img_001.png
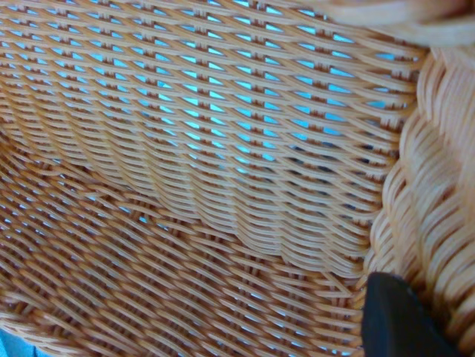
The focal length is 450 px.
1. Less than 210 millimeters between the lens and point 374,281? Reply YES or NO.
YES
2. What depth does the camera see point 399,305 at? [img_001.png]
It's roughly 103 millimeters from the lens.
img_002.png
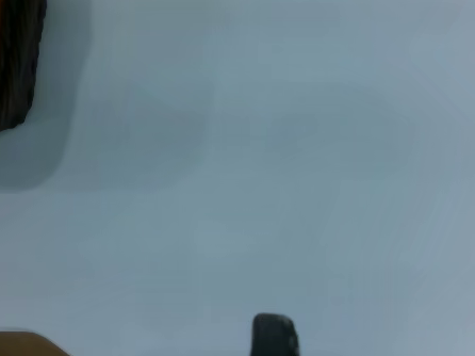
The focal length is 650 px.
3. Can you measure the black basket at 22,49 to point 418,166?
The distance is about 274 millimeters.
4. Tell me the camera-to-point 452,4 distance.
Approximately 492 millimeters.
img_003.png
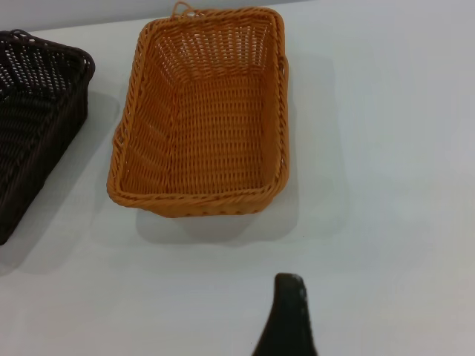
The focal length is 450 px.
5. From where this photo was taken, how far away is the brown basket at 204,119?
It's 595 millimeters away.
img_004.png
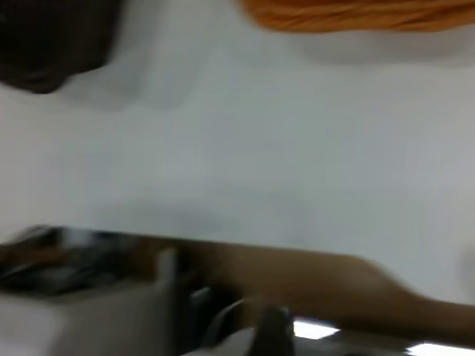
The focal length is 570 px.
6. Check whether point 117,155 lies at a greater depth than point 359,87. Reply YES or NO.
YES
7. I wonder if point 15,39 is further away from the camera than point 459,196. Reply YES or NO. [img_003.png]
YES
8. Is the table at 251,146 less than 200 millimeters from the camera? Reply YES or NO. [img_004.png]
NO
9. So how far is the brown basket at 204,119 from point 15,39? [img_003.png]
I'd say 275 millimeters.
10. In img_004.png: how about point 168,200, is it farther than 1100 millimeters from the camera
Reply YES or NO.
NO
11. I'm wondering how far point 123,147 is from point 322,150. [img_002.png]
Somewhere around 142 millimeters.
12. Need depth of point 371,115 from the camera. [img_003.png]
About 565 millimeters from the camera.
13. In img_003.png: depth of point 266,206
Around 488 millimeters.
